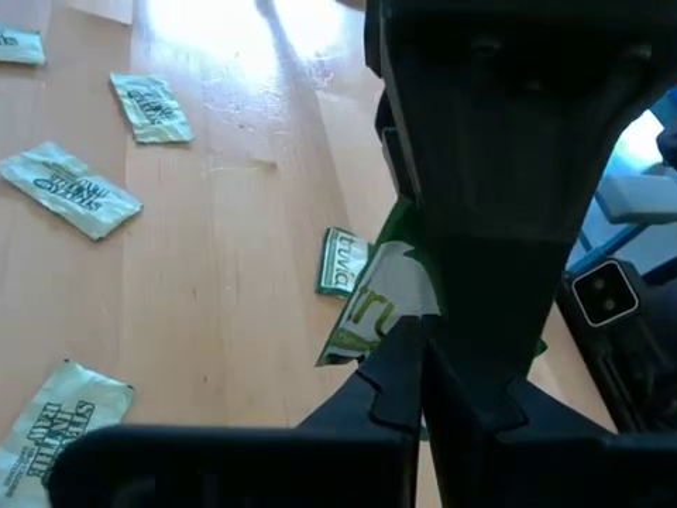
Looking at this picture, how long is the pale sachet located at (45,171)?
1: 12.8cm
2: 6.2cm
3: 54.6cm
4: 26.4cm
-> 2
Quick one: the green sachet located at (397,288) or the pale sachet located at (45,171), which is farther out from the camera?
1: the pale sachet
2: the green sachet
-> 1
